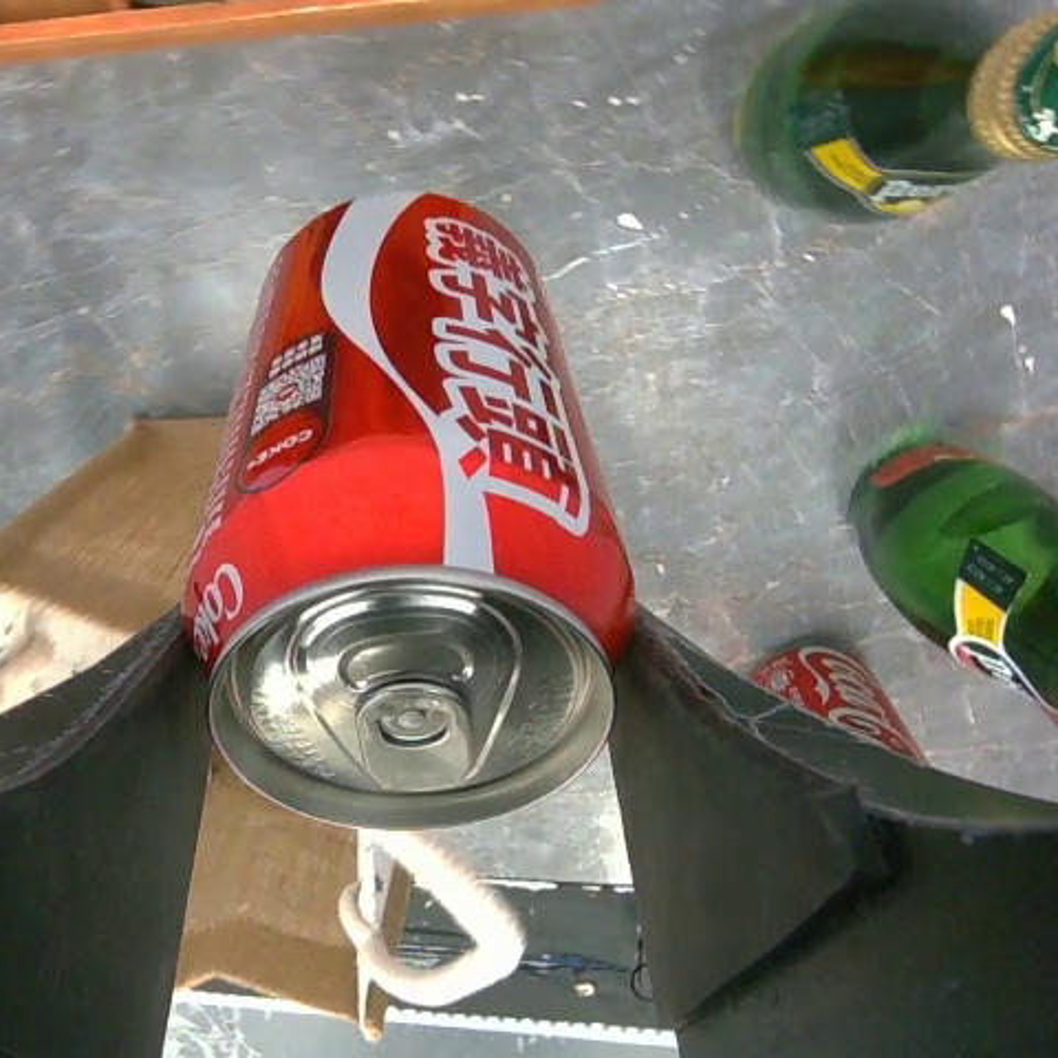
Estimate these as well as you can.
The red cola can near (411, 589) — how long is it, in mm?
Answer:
113 millimetres
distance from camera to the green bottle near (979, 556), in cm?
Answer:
29.3 centimetres
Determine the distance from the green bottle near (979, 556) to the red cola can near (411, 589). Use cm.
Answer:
27.0 centimetres
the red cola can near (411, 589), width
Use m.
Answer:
0.060 metres
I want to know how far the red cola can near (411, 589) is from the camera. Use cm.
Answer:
10.4 centimetres
